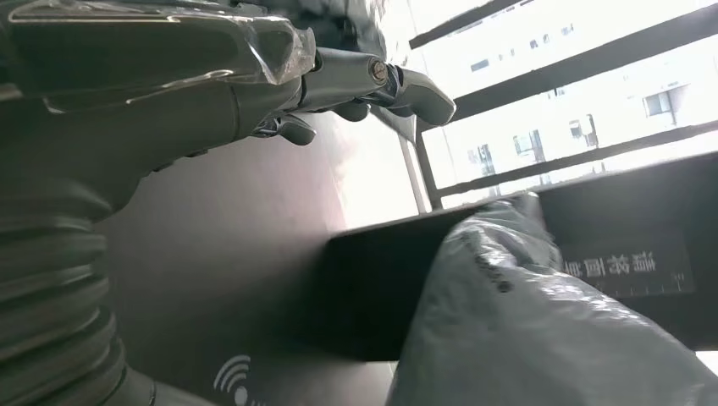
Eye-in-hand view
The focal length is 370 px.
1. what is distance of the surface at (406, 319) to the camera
~15.1in
